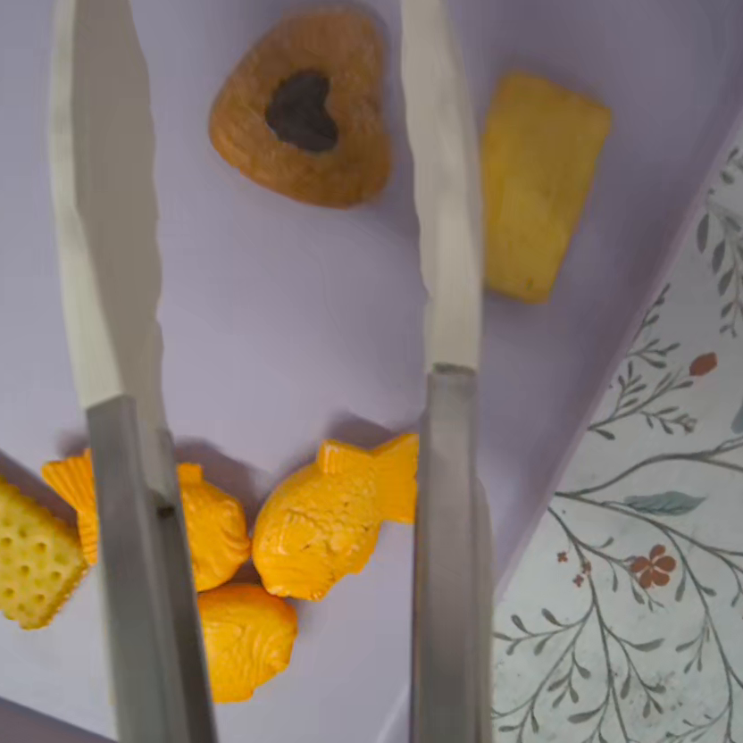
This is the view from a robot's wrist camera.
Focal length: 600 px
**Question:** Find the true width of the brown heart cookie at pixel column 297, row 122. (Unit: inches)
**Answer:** around 1.9 inches

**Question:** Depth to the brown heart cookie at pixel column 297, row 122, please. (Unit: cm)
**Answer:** around 16.9 centimeters

